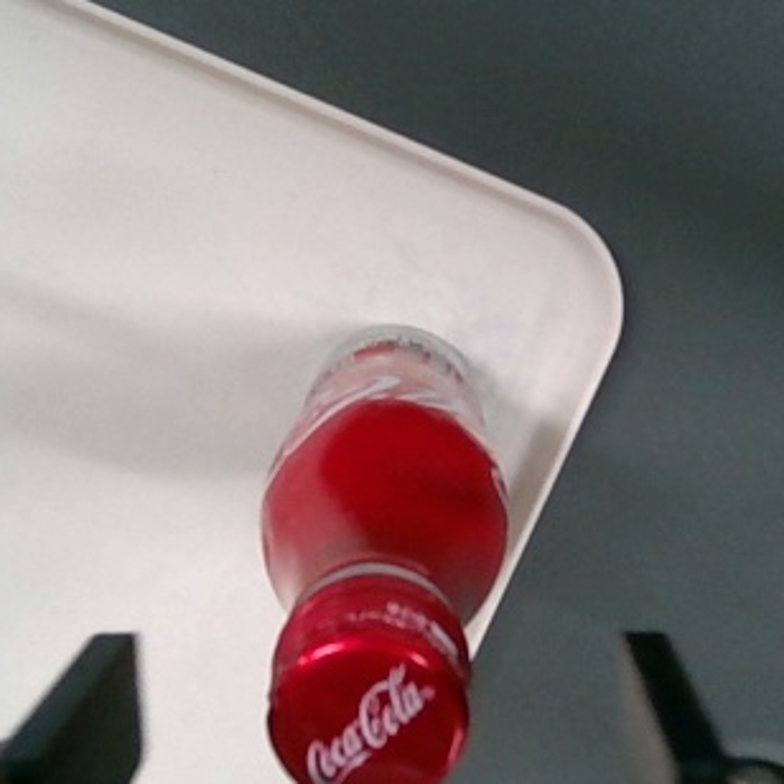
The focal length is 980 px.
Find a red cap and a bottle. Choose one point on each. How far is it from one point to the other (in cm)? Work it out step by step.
Red cap: pixel (370, 673), depth ≈ 12.9 cm
Bottle: pixel (385, 505), depth ≈ 17.4 cm
Gap across the image ≈ 1.4 cm
Depth gap = 17.4 − 12.9 = 4.5 cm
Distance = √(gap across the image² + depth gap²) = √(1.4² + 4.5²) = 4.7 cm
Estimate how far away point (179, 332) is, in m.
0.30
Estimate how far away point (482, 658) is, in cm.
32.7
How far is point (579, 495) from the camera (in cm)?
32.0
